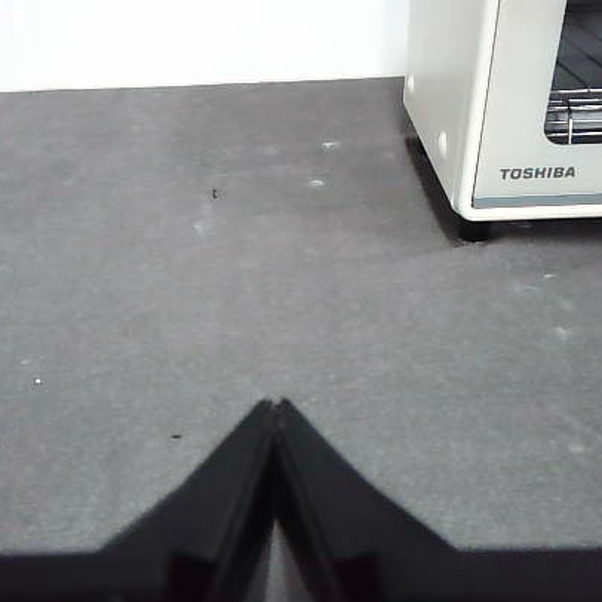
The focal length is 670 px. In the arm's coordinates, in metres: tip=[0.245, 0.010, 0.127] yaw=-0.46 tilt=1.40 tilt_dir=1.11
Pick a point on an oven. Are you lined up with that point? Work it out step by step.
Oven: at (544, 106)
Going straight down, the gripper lands: below the image
Gap right in the image ~ 0.145 m
Gap up in the image ~ 0.267 m
Image right, in the arm's axes = (cos(yaw), sin(yaw)) = (cos(-0.46), sin(-0.46)) = (0.896, -0.444)
Image up, in the arm's axes = (-sin(yaw), cos(yaw)) = (0.444, 0.896)
Move = gap right * image right + gap up * image up = 0.145 * (0.896, -0.444) + 0.267 * (0.444, 0.896) = (0.248, 0.175) m
Goal = tip + move = (0.245, 0.010) + (0.248, 0.175) = (0.493, 0.185) m
Length of the move = sqrt(0.248**2 + 0.175**2) = 0.304 m
Lined up (within 0.02 m)? 0.304 >= 0.02, so no
